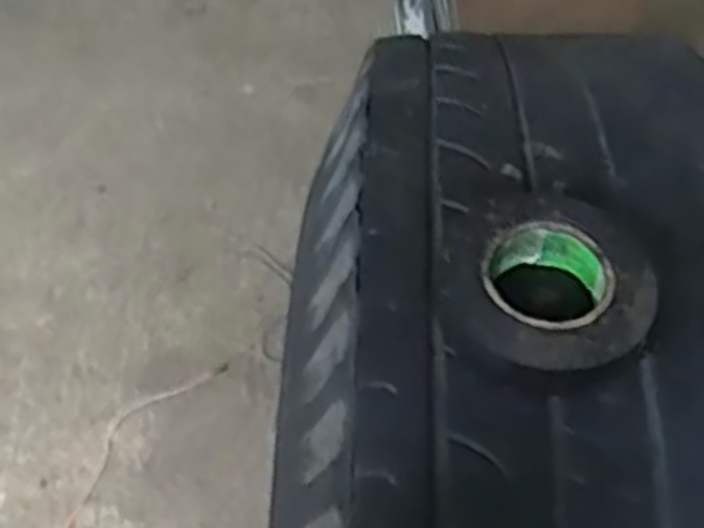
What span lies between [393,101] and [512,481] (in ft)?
0.561

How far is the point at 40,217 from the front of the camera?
2055 mm

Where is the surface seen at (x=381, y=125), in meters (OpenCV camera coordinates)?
(0.011, -0.052, 0.372)

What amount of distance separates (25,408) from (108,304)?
269 mm

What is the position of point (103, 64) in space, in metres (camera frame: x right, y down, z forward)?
(-0.600, -0.481, 2.416)

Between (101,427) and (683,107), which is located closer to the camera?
(683,107)

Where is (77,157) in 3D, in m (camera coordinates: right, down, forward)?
(-0.597, -0.231, 2.185)

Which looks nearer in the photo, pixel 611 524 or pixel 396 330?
pixel 611 524

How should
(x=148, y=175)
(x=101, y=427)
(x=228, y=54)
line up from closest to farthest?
(x=101, y=427) → (x=148, y=175) → (x=228, y=54)

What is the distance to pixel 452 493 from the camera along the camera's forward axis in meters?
0.268

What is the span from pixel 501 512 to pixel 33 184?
1997mm

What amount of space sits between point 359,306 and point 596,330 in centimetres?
7.4

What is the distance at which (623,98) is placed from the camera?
38.3 centimetres

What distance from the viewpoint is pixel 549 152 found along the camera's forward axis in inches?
13.76

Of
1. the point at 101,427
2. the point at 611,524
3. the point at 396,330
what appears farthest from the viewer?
the point at 101,427

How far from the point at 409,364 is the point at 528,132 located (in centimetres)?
11.5

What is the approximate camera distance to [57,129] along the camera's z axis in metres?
2.236

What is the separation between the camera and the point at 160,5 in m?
2.607

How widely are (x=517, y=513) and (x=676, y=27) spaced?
805mm

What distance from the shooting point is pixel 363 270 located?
315mm

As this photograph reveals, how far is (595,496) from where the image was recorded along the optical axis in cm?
26.6

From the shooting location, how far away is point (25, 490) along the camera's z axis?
1.659 meters
